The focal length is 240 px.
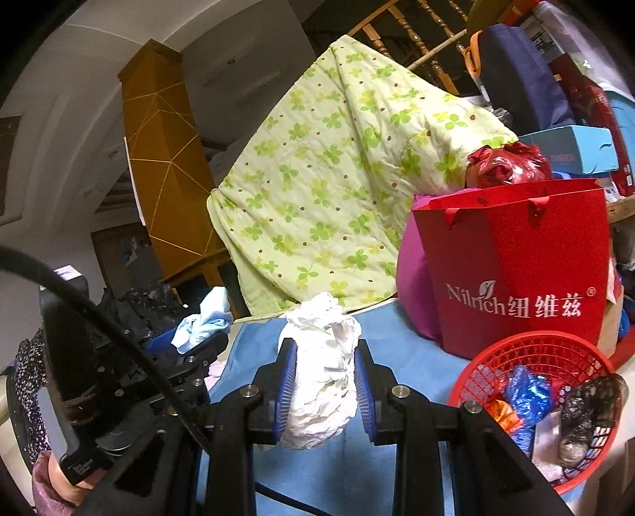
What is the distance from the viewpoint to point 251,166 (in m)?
1.206

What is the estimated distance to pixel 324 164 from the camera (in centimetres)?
110.6

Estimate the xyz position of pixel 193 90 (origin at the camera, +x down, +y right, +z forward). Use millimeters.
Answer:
(-2474, -1669, 2135)

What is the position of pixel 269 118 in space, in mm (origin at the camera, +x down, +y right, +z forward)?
(-899, -288, 1119)

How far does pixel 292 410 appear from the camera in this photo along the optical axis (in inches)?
3.81

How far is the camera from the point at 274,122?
111.7 centimetres

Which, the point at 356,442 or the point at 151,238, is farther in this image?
the point at 151,238

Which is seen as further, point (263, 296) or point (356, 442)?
point (263, 296)

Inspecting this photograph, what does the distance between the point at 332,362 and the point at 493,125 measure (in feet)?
2.456

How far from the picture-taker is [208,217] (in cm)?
128.0

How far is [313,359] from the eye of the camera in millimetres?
110

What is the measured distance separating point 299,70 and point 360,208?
114.30 inches

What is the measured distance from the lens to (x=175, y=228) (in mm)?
1155

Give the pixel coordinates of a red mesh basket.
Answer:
(531, 352)

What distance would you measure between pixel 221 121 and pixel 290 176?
2.949 m

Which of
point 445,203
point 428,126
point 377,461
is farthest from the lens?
point 428,126

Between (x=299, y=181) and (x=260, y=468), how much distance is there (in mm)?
1173

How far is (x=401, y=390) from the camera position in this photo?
0.079 m
